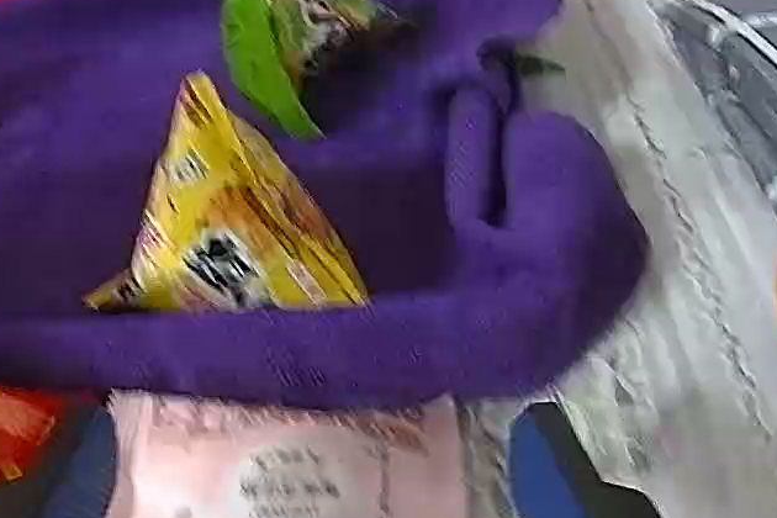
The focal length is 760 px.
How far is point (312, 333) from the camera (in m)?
0.157
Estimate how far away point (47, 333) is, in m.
0.174
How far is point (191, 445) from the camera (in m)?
0.153
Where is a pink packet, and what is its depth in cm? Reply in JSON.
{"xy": [220, 490], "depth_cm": 14.1}
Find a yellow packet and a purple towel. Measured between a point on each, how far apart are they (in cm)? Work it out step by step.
Yellow packet: at (233, 233), depth ≈ 17.2 cm
Purple towel: at (486, 222), depth ≈ 16.0 cm
Gap in the image plane ≈ 5.5 cm
Depth gap = 17.2 - 16.0 = 1.2 cm
Straight-line distance = √(gap in the image plane² + depth gap²) = √(5.5² + 1.2²) = 5.6 cm
